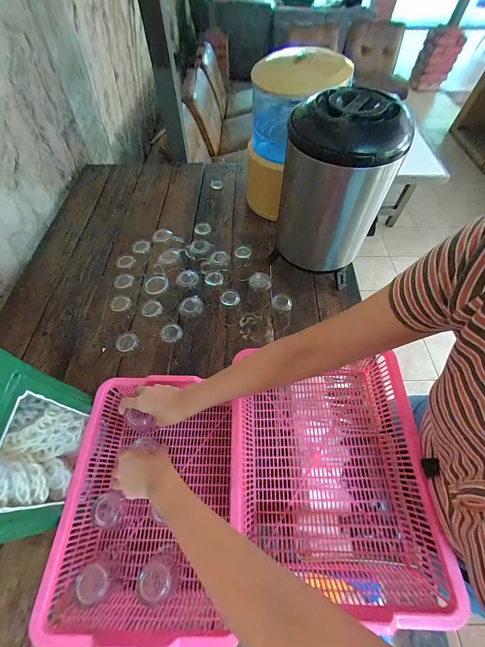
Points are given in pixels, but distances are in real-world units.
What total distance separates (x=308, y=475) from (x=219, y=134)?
80.15 inches

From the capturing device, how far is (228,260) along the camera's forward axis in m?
0.77

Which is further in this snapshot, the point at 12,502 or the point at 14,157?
the point at 14,157

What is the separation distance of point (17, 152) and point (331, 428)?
46.70 inches

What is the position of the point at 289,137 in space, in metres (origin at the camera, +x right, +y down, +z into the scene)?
(0.095, -0.372, 0.523)

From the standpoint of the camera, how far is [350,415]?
0.55 metres

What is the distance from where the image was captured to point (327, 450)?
0.52 meters

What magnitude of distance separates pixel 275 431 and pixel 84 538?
1.288ft

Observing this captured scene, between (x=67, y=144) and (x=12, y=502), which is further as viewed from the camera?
(x=67, y=144)

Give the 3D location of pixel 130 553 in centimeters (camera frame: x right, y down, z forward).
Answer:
(-21.0, 43.1, 49.2)

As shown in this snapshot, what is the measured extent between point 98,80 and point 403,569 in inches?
75.76

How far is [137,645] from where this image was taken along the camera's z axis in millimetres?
359

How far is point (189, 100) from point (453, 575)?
200.8cm

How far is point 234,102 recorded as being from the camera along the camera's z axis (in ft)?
6.65

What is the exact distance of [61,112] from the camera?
97.3 cm

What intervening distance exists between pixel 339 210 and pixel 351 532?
0.63 meters

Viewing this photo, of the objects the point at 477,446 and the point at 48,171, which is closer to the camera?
the point at 477,446

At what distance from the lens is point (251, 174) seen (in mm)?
876

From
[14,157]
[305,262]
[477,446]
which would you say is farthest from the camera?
[14,157]

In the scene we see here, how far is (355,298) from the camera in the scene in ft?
2.65

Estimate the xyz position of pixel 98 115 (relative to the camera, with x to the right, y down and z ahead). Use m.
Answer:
(-0.648, -0.933, 1.177)

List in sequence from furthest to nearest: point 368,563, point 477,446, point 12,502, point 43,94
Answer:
point 43,94, point 368,563, point 12,502, point 477,446

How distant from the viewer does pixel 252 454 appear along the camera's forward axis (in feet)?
1.76
